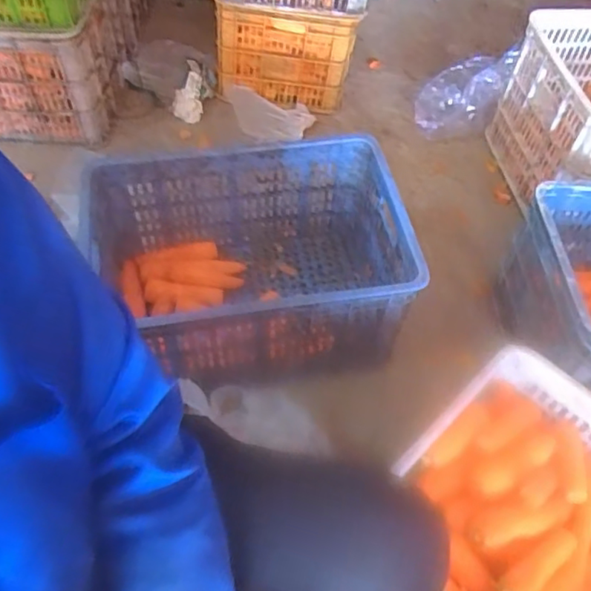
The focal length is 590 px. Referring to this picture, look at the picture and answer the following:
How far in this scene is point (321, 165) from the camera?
111.7 centimetres

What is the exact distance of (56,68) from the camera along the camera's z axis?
130.4 cm

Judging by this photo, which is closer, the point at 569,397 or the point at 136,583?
the point at 136,583

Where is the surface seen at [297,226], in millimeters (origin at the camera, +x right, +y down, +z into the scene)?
(4, -150, 1275)

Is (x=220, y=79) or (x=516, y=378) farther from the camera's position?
(x=220, y=79)

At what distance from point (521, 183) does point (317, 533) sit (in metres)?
1.222

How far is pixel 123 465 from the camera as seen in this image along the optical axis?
38.9cm

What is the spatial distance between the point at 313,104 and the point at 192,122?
33.3 cm

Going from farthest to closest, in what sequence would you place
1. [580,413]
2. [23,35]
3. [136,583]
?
1. [23,35]
2. [580,413]
3. [136,583]

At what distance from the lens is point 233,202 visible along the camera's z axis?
1.185 m

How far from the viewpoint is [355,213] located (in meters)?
1.232

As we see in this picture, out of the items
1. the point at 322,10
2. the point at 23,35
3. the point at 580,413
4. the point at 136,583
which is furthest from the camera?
the point at 322,10

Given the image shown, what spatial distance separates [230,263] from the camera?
1.234m

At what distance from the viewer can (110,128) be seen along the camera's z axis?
1.471 m

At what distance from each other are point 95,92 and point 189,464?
4.006 feet

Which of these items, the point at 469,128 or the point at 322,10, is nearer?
the point at 322,10

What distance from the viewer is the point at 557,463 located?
0.819 metres

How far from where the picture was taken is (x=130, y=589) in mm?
359

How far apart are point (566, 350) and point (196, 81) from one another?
1.132 metres

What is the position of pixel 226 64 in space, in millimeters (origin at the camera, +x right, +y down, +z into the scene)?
(-180, -605, 1533)

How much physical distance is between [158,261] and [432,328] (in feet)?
1.905

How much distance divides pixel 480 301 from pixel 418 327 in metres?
0.140

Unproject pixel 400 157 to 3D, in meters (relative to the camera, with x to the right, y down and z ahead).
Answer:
(0.282, -0.372, 1.573)
